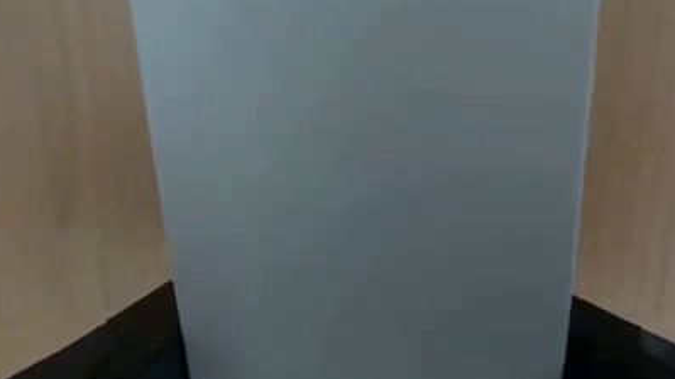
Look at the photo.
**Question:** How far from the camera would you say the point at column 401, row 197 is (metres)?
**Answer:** roughly 0.067 m

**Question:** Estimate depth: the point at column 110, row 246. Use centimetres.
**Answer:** roughly 11.4 cm

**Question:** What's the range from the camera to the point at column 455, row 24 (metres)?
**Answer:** roughly 0.061 m

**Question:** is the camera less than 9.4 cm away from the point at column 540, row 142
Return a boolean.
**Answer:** true

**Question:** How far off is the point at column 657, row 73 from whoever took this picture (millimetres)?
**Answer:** roughly 103 mm

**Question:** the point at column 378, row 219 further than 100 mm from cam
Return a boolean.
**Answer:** false

